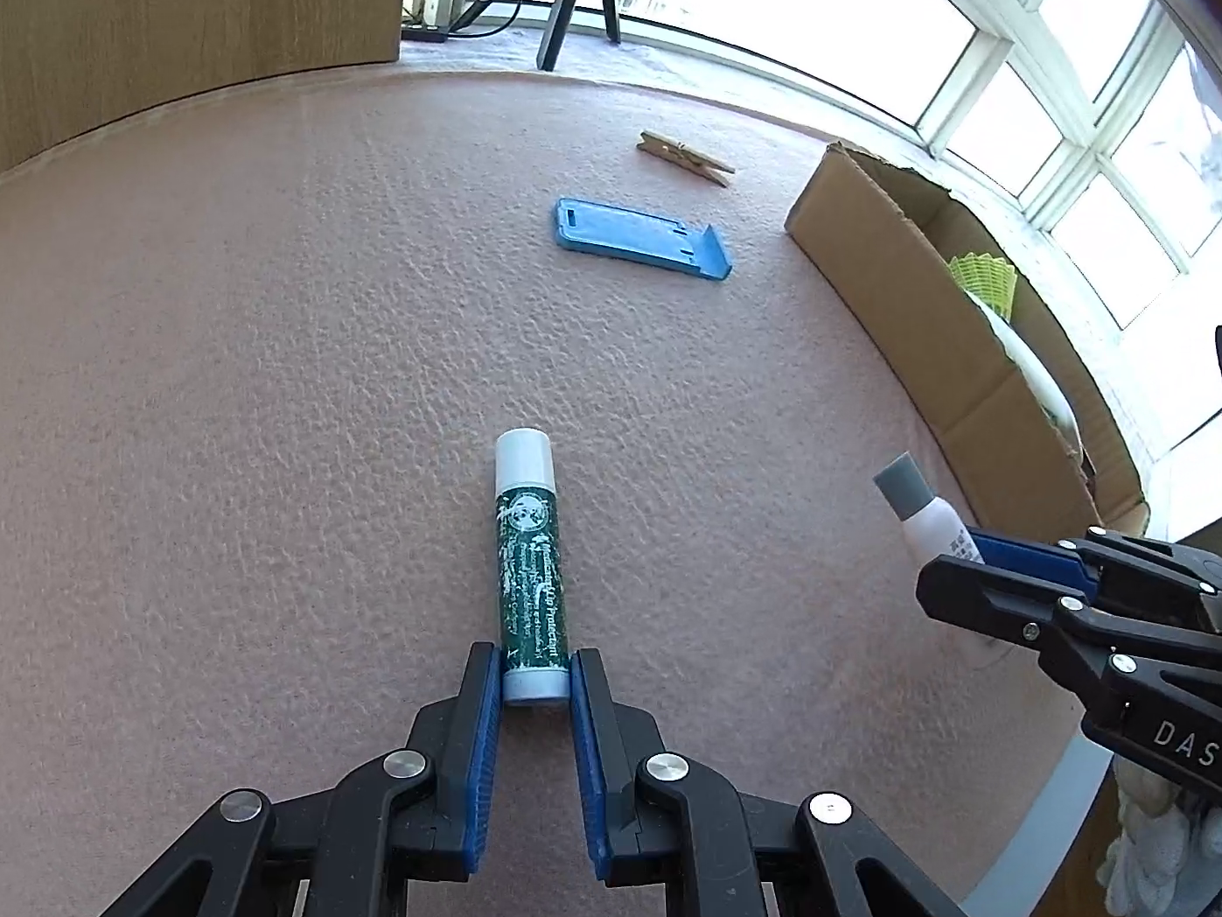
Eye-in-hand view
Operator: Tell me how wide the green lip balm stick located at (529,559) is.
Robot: Maybe 1.4 centimeters.
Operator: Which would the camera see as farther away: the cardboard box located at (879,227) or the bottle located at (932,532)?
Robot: The cardboard box, I'd say.
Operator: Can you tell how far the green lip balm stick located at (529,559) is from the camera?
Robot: Estimated at 12.7 centimeters.
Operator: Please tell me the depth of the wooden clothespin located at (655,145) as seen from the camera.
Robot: Close to 25.9 centimeters.
